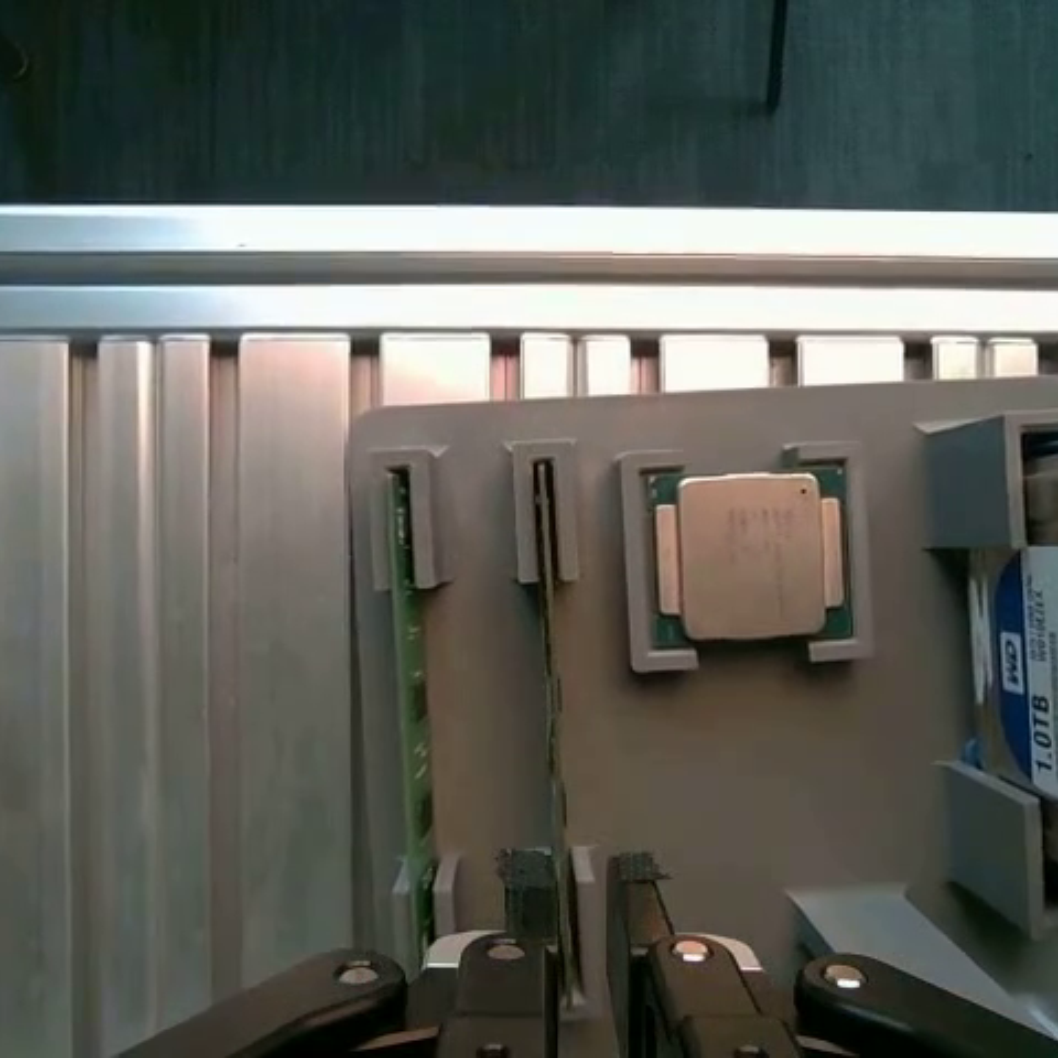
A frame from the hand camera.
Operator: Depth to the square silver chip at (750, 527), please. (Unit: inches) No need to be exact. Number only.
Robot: 9
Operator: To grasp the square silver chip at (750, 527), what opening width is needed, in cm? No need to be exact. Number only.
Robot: 4
